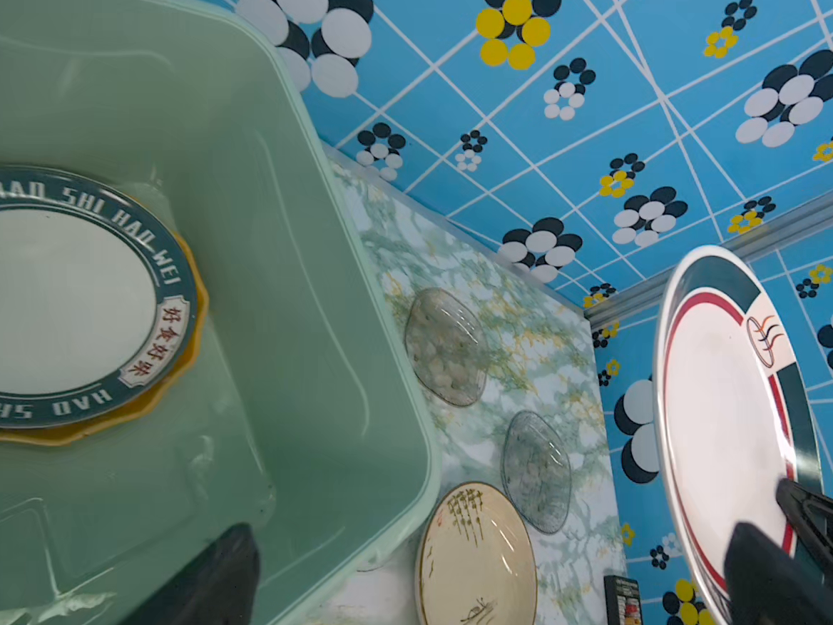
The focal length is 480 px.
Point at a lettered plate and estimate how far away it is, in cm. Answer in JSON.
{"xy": [26, 297], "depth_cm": 33.9}
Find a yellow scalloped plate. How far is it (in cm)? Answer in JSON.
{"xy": [26, 437], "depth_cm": 30.8}
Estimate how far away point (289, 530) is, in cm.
36.4
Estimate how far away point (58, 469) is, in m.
0.33
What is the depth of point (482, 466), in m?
0.63
